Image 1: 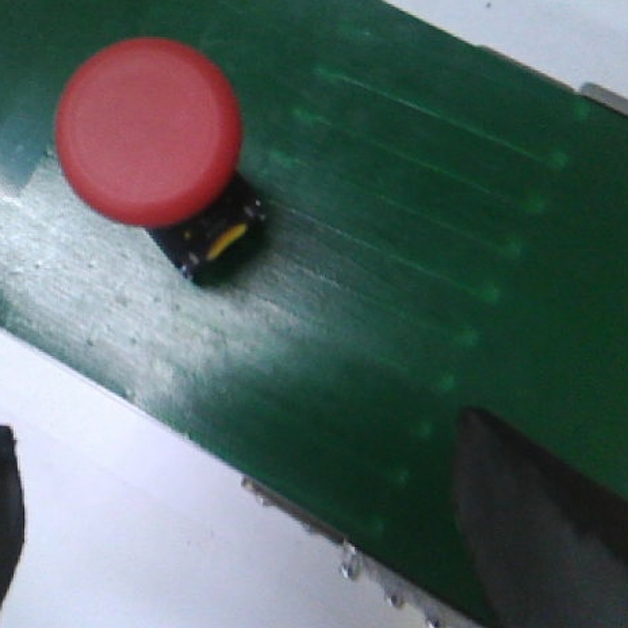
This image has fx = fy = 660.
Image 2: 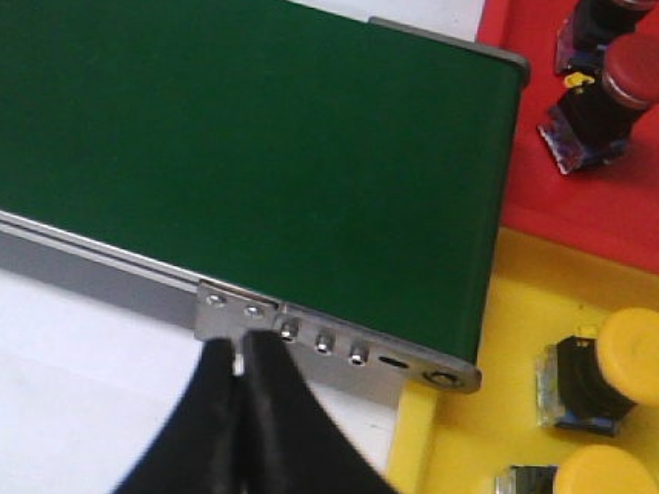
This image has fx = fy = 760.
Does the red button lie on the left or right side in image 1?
Left.

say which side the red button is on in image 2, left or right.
Right.

